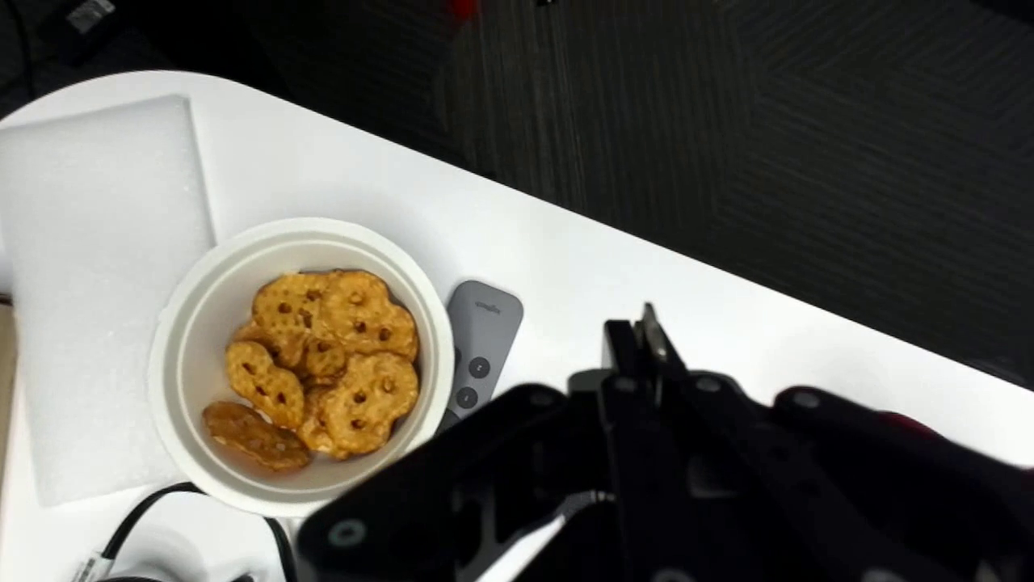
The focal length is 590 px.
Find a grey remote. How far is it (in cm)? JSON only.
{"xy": [487, 324], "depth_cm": 36.6}
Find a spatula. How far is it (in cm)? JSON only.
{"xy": [656, 339], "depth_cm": 15.3}
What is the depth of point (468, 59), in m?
1.22
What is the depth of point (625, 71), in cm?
122.9
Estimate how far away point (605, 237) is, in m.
0.39
